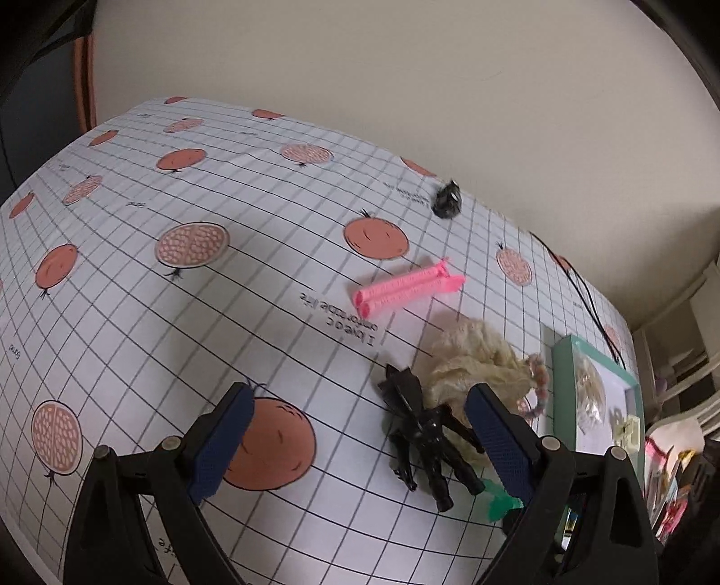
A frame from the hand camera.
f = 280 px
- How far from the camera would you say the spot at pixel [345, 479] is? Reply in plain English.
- From the viewpoint of this photo, the spot at pixel [345, 479] is 0.154 m away.
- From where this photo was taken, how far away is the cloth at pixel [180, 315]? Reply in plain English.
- Seen from the camera, the cloth at pixel [180, 315] lies at a depth of 0.180 m.
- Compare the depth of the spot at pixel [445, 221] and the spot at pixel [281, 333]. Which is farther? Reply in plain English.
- Comparing the spot at pixel [445, 221] with the spot at pixel [281, 333], the object at greater depth is the spot at pixel [445, 221].
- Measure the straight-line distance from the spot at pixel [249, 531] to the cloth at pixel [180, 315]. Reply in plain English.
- The straight-line distance between the spot at pixel [249, 531] and the cloth at pixel [180, 315] is 0.160 m.
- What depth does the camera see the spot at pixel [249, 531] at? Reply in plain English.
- From the look of it, the spot at pixel [249, 531] is 0.119 m from the camera.
